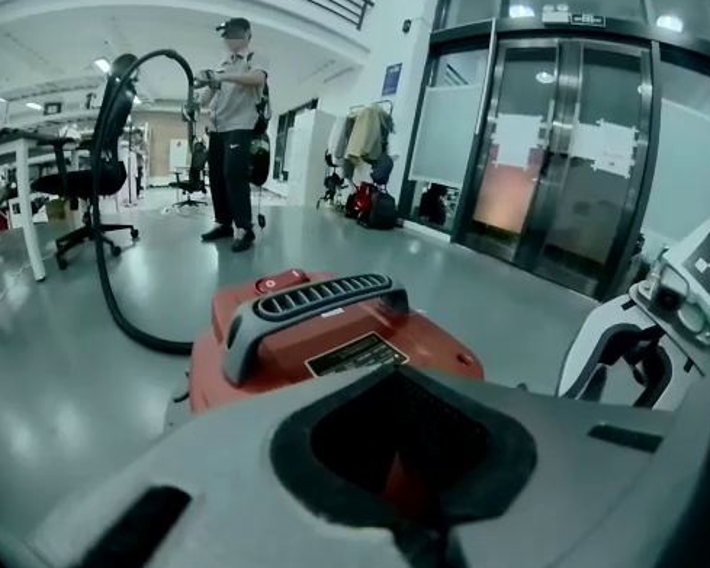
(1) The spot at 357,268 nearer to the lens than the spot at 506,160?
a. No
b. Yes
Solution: b.
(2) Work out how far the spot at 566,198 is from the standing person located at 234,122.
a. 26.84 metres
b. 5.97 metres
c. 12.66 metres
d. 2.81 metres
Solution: d.
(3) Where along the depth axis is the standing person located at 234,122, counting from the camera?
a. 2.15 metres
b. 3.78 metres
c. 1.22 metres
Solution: c.
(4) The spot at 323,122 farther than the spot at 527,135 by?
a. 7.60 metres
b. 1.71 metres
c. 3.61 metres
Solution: b.
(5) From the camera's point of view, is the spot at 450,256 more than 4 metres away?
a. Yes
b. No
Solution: b.
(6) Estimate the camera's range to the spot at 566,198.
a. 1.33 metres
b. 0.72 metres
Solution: a.
